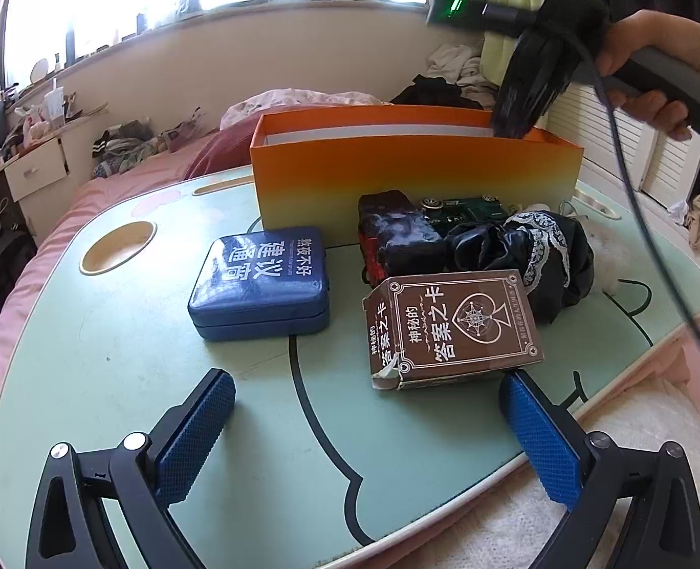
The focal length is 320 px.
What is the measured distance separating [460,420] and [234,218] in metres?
0.208

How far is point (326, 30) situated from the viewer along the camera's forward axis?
1020 millimetres

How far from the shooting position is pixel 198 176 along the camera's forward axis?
330 millimetres

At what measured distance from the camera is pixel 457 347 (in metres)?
0.101

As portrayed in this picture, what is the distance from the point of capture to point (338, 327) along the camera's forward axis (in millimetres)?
144

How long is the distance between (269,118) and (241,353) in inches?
7.78

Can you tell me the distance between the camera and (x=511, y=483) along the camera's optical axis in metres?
0.085

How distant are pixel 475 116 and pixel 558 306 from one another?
232mm

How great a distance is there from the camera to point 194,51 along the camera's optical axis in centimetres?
94.0

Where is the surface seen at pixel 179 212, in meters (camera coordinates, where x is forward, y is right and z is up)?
(0.249, -0.154, 0.064)

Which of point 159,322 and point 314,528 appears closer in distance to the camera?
point 314,528

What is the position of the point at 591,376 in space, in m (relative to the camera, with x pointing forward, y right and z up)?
(0.111, 0.112, -0.044)

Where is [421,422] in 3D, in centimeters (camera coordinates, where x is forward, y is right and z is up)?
(10.6, 2.6, -5.1)

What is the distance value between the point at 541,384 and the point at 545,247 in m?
0.060

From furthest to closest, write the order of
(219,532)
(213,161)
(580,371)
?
(213,161), (580,371), (219,532)

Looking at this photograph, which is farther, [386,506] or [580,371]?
[580,371]

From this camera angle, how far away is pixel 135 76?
911 mm

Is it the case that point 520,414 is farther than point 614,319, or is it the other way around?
point 614,319

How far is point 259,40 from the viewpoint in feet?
3.249

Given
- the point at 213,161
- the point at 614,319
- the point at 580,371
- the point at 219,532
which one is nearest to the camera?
the point at 219,532

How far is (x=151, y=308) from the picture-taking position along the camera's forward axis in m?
0.156

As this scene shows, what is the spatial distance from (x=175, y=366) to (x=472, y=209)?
6.96 inches
